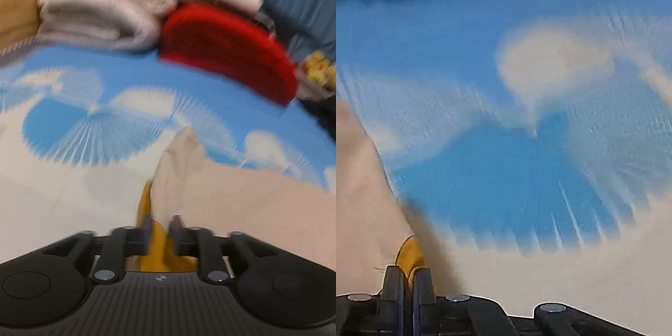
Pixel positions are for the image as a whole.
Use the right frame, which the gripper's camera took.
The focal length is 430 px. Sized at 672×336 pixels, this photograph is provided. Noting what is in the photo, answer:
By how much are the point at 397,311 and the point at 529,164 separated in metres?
0.25

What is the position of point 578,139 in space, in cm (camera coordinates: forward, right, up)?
(36.1, 6.2, 2.4)

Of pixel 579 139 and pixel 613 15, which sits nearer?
pixel 579 139

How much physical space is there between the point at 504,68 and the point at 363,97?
15.7 cm

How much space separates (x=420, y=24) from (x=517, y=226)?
0.41 meters

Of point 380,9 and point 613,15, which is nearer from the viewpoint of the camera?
point 613,15

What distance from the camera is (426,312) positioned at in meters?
0.10

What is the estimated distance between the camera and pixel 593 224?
29.1cm

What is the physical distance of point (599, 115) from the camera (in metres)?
0.38

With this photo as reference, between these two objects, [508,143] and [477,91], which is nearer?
[508,143]

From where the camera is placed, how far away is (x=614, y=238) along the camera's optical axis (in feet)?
0.92

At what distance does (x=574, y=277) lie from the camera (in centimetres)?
26.1

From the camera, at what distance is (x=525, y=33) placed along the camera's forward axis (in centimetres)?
53.0

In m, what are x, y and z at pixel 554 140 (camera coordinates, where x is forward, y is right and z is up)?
(0.363, 0.043, 0.023)

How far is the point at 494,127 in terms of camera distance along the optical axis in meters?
0.39

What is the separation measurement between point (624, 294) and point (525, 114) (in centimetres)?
20.0

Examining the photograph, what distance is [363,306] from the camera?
9.4 cm
